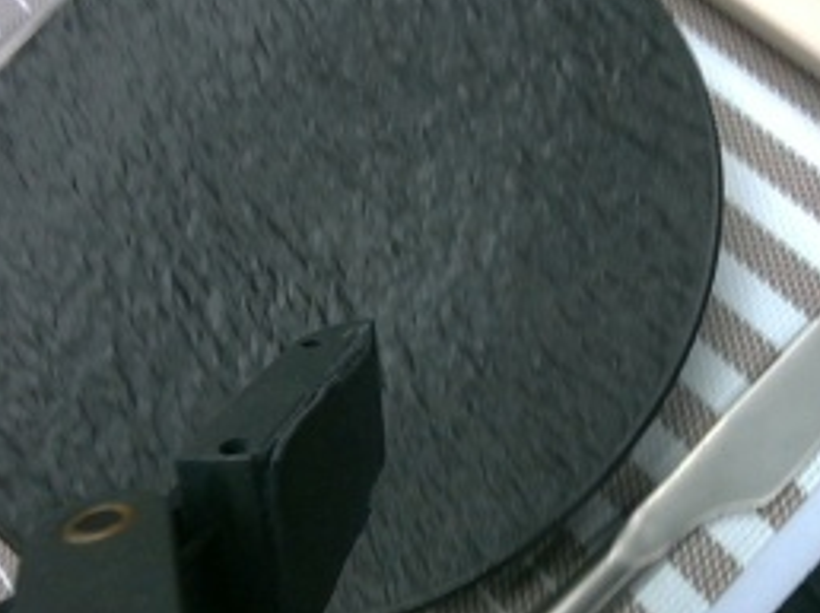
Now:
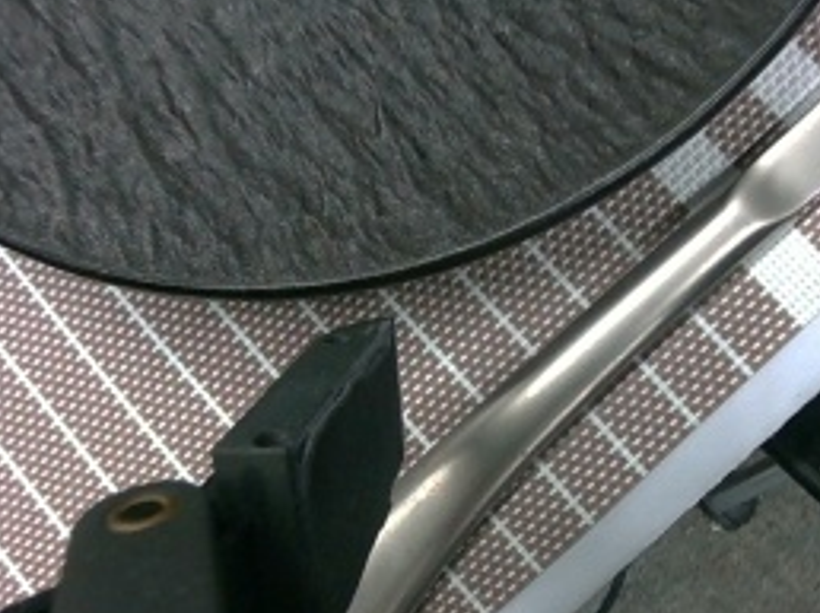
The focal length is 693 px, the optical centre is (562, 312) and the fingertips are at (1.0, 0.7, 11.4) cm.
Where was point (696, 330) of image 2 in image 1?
out of view
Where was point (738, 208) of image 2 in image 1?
[623, 546]
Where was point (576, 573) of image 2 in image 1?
out of view
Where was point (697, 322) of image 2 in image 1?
out of view
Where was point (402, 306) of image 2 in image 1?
out of view
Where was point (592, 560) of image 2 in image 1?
out of view
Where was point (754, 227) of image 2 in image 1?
[636, 562]
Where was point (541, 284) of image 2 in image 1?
out of view
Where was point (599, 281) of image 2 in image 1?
[528, 612]
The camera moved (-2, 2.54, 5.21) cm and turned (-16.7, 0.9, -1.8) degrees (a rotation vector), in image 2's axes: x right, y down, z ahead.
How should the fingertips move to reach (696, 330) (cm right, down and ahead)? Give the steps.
In image 1: out of view, so can't triangulate
Depth by eye ≈ 12.3 cm
Right of the camera = (x - centre x) · depth / focal length = (696 - 562) · 12.3 / 693 = 2.4 cm
Down from the camera = (y - centre y) · depth / focal length = (330 - 312) · 12.3 / 693 = 0.3 cm
From the fingertips = (right, down, depth) - fingertips = (2.4, 0.3, 12.3) - (1.0, 0.7, 11.4) = (1.4, -0.4, 0.9) cm
Would closing now pinch that exact spot? maybe
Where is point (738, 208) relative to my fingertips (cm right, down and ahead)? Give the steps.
In image 1: (623, 546)
Lens distortion: small
With the camera's turn undone = (623, 546) rotated by (16.7, -0.9, 1.8) degrees = (605, 337)
Parallax in x = 605 - 738 = -133 px
Pixels from centre = 605 - 562 = 43 px
Depth = (focal length · move right - pixels from centre · move ahead) / parallax = (693 · (-2) - 43 · 5.21) / (-133) = (-1386 - 224.03) / (-133) = -1610.03 / (-133) = 12.1 cm
Right of the camera = (x - centre x) · depth / focal length = (738 - 562) · 12.1 / 693 = 3.1 cm
Down from the camera = (y - centre y) · depth / focal length = (208 - 312) · 12.1 / 693 = -1.8 cm
From the fingertips = (right, down, depth) - fingertips = (3.1, -1.8, 12.1) - (1.0, 0.7, 11.4) = (2.1, -2.5, 0.7) cm
Would closing now pinch that exact spot? no
